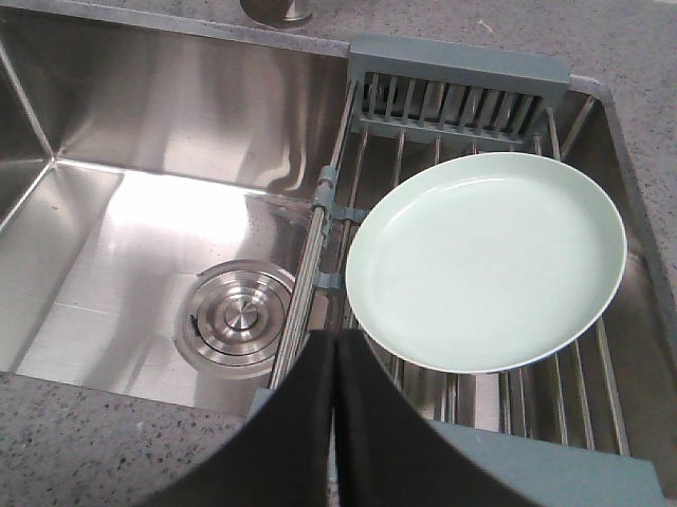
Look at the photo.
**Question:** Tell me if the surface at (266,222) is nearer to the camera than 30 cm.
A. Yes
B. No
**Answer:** B. No

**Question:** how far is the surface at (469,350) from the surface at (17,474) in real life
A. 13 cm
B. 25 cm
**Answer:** B. 25 cm

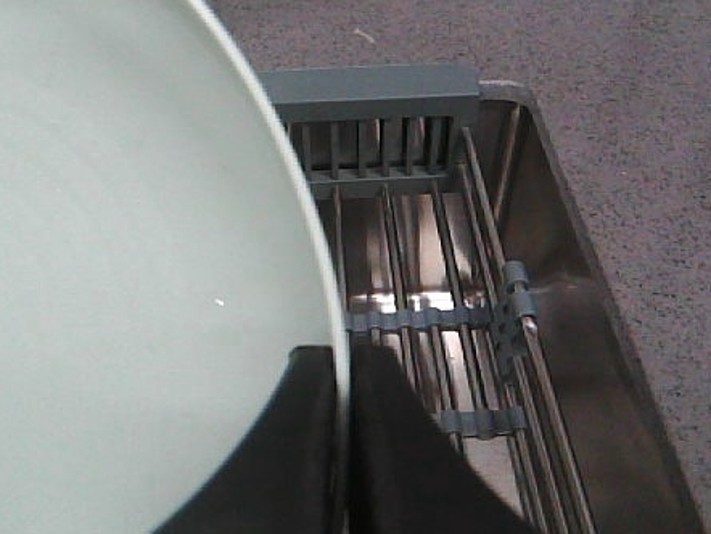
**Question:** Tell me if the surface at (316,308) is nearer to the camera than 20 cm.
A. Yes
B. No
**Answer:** A. Yes

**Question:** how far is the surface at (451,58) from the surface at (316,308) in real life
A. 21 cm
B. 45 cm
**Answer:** B. 45 cm

